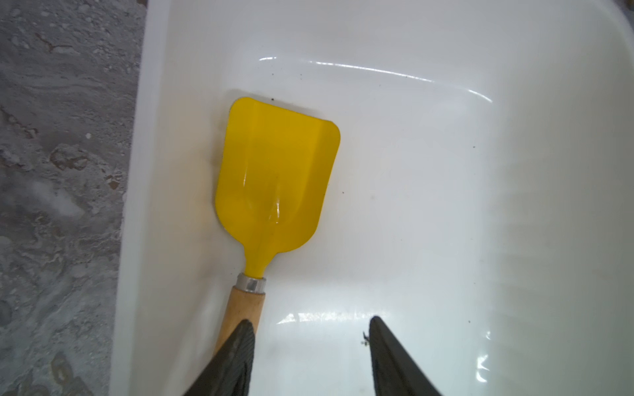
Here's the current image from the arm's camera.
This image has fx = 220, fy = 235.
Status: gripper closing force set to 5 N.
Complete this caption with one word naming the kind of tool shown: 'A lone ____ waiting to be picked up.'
Shovel
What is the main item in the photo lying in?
A white bin or tub
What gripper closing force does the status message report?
The gripper closing force is set to 5 N.
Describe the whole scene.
A yellow shovel with a wooden handle lies inside a glossy white container with rounded corners. Two dark gripper fingers reach in from the bottom edge, and a grey marbled surface is visible outside the container on the left.
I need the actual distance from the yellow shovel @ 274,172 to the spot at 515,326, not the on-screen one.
7.9 in.
